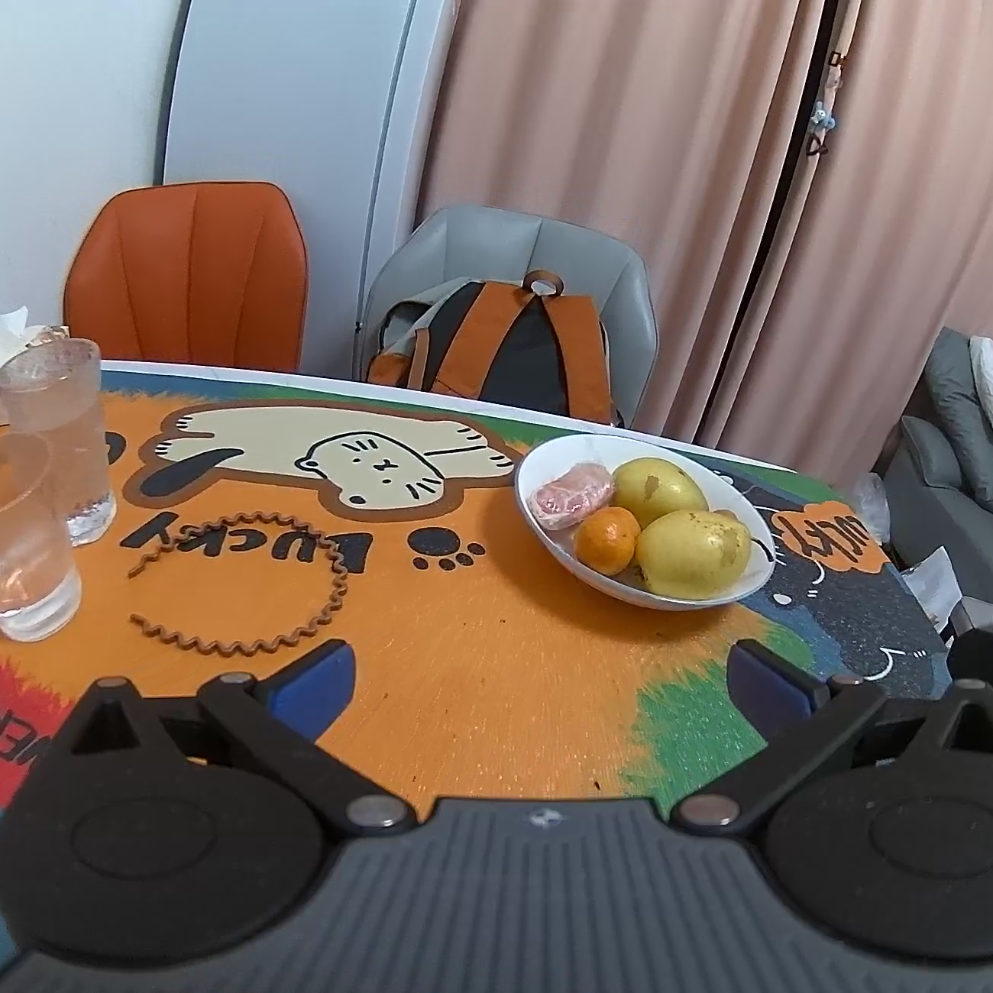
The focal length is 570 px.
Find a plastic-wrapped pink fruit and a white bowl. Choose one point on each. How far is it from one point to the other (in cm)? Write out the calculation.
Plastic-wrapped pink fruit: at (564, 501), depth: about 38.8 cm
White bowl: at (564, 453), depth: about 46.6 cm
Gap across the image: about 4.1 cm
Depth gap = 46.6 - 38.8 = 7.8 cm
Total distance = sqrt(gap across the image^2 + depth gap^2) = sqrt(4.1^2 + 7.8^2) = 8.8 cm
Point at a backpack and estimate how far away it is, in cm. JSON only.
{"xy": [500, 343], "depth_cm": 79.5}
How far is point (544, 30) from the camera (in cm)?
109.8
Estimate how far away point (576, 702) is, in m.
0.309
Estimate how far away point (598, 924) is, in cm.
4.3
